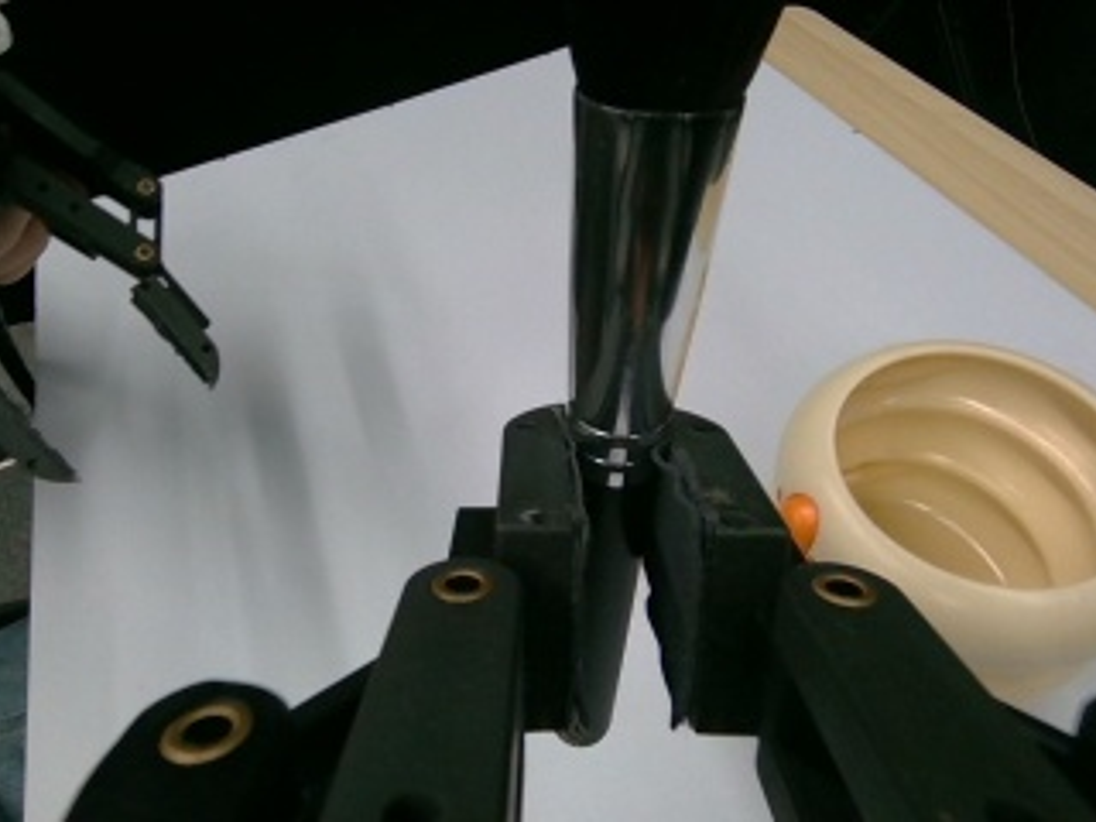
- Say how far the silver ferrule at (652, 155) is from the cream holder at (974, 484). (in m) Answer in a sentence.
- The cream holder at (974, 484) lies at a distance from the silver ferrule at (652, 155) of about 0.246 meters.
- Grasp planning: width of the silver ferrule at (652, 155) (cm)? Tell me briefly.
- For the silver ferrule at (652, 155), the width is 1.4 centimeters.
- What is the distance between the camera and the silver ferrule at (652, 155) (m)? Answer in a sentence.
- The silver ferrule at (652, 155) is at a depth of 0.068 meters.
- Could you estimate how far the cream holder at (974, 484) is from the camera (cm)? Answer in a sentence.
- The distance between the lens and the cream holder at (974, 484) is 26.1 centimeters.
